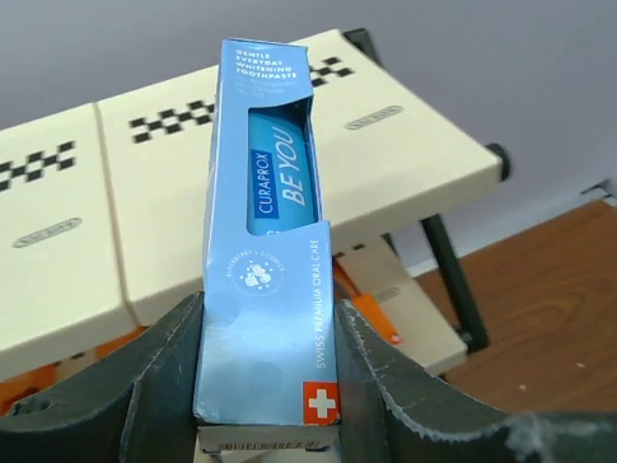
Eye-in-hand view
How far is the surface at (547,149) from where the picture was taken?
788 mm
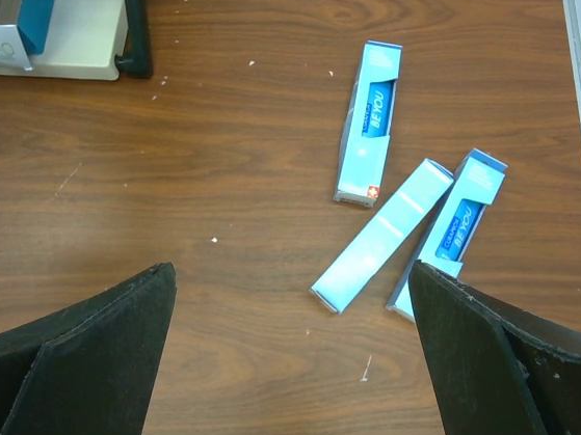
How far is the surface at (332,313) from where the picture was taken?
370 mm
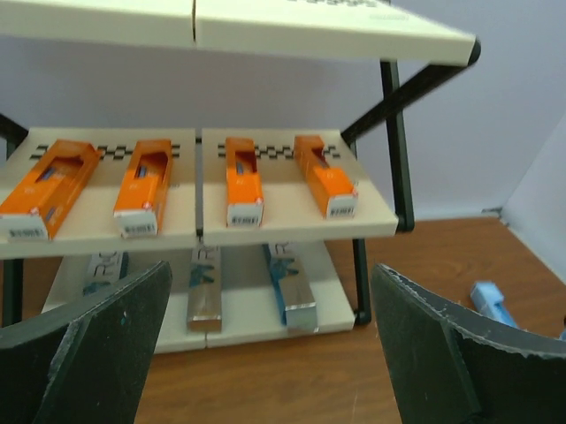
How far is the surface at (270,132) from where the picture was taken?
561 mm
